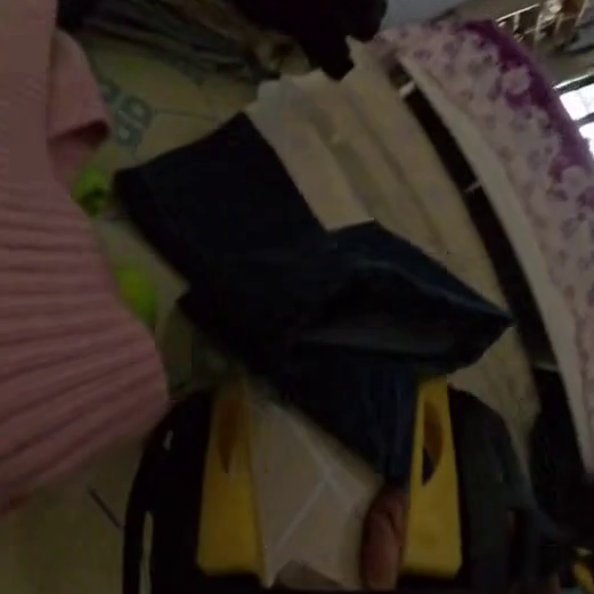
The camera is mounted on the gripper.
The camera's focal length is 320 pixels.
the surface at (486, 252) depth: 103 centimetres
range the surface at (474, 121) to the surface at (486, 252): 46 centimetres
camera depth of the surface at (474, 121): 89 centimetres
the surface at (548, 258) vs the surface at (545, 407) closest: the surface at (548, 258)
